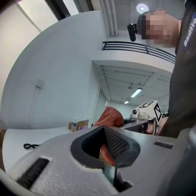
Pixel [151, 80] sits 5 feet from the camera.
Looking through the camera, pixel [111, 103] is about 16 feet away.
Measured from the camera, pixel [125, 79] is 7 feet away.
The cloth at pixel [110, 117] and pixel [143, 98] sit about 14 feet from each other.
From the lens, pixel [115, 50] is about 4 feet away.
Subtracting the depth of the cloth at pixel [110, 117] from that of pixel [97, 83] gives 7 feet.
